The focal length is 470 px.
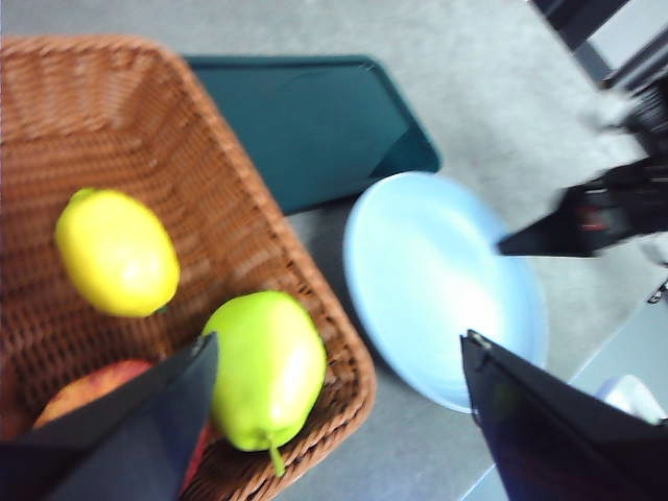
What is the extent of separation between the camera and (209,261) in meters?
0.33

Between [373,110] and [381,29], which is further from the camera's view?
[381,29]

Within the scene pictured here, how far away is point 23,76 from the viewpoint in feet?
0.94

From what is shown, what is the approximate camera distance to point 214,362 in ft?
0.35

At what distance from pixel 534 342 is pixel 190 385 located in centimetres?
41.4

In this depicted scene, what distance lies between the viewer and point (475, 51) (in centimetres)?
70.6

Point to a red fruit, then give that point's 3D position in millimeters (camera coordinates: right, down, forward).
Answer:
(89, 387), at (-111, 60, 210)

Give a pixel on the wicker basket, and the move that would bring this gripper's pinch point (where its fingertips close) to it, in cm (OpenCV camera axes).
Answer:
(314, 303), offset (-1.7, 0.6, 16.6)

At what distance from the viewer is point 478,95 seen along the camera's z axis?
65.0 cm

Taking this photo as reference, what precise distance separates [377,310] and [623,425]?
332 mm

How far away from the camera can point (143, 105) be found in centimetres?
34.0

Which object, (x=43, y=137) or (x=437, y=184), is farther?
(x=437, y=184)

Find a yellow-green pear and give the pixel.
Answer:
[269,367]

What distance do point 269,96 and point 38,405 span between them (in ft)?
1.03

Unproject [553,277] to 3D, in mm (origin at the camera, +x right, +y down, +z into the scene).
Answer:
(242, 30, 545)

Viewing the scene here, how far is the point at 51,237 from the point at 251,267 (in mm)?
120

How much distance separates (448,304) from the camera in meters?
0.44

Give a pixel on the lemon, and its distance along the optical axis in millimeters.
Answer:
(118,256), 246 millimeters

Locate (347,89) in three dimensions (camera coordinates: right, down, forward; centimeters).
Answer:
(0.6, -17.4, 50.9)

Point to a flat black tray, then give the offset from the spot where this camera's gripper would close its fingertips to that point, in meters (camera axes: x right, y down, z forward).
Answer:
(304,119), offset (-0.036, -0.153, 0.321)

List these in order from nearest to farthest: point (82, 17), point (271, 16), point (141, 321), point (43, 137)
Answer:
1. point (141, 321)
2. point (43, 137)
3. point (82, 17)
4. point (271, 16)

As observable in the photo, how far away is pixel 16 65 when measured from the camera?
28.0 cm
